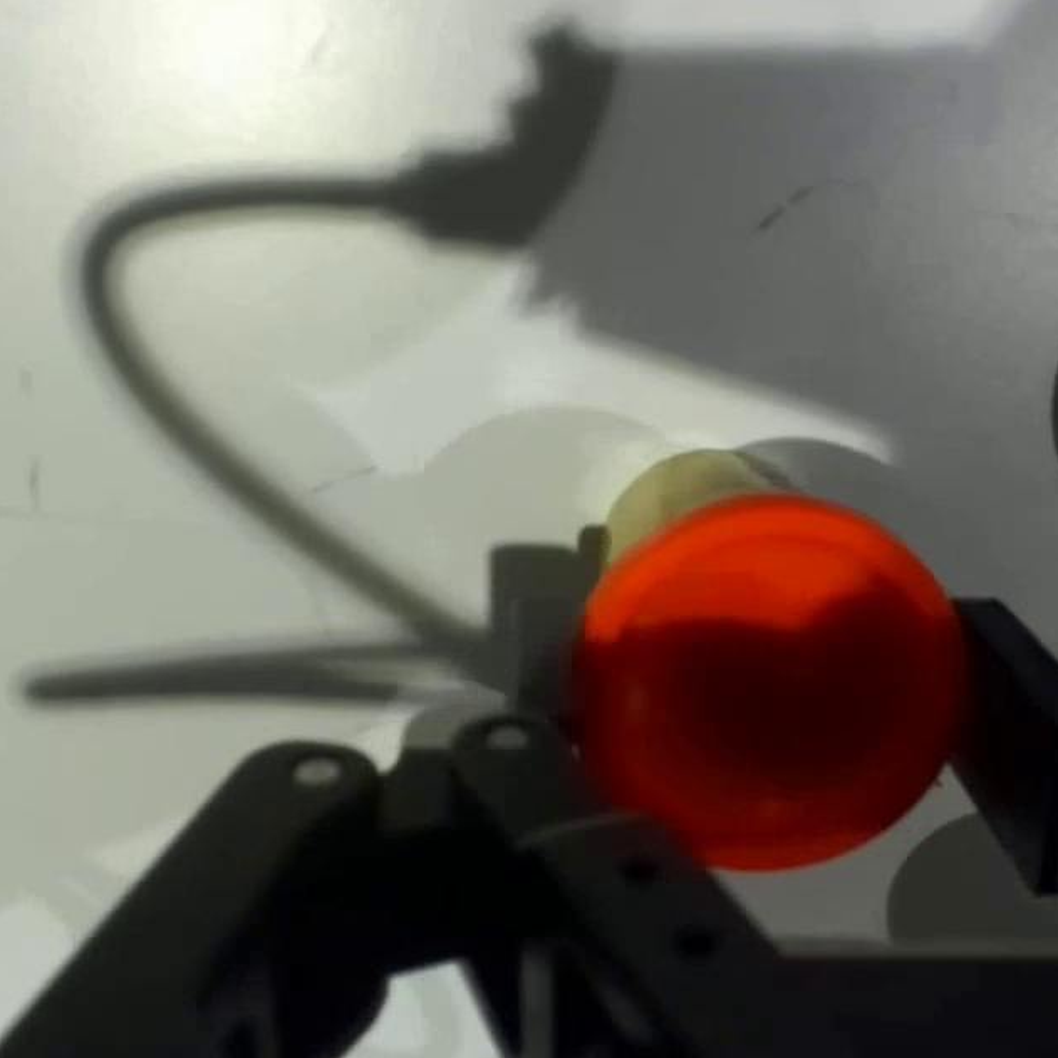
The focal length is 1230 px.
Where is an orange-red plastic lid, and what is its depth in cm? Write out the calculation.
Location: (767, 681)
Endpoints: (608, 572), (927, 785)
Apparent span = √((927 − 608)² + (785 − 572)²) = 384 px
True span ≈ 4.8 cm
Distance = focal length × true span / apparent span = 1230 × 4.8 / 384 = 15.4 cm
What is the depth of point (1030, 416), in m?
0.202
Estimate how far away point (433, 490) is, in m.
0.206
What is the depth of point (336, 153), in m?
0.189
